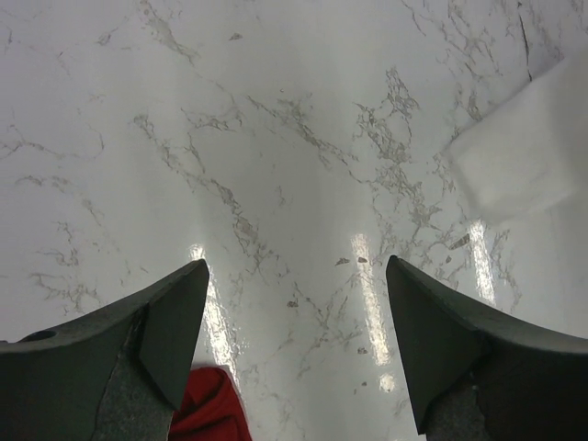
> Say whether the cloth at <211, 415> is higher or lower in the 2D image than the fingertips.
Lower.
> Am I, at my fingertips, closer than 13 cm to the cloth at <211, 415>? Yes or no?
No.
